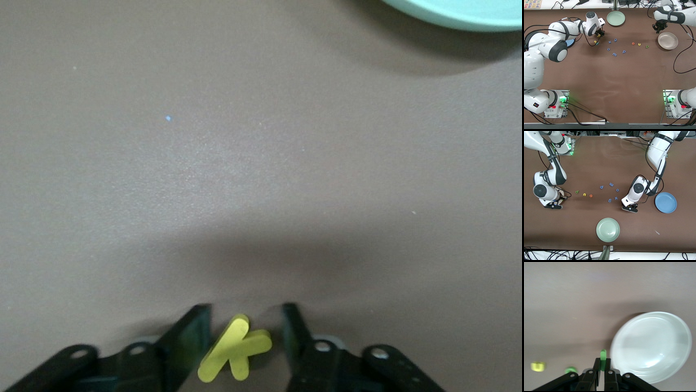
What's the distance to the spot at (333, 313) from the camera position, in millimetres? 158 mm
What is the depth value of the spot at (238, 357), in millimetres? 148 mm
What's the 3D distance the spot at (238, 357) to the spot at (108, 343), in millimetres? 63 mm
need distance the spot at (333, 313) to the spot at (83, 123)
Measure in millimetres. 156 mm
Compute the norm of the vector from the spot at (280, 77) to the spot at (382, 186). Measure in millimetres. 77 mm
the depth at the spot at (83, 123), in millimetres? 156 mm
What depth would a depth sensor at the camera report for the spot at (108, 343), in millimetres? 152 mm
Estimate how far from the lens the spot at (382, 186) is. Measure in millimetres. 162 mm
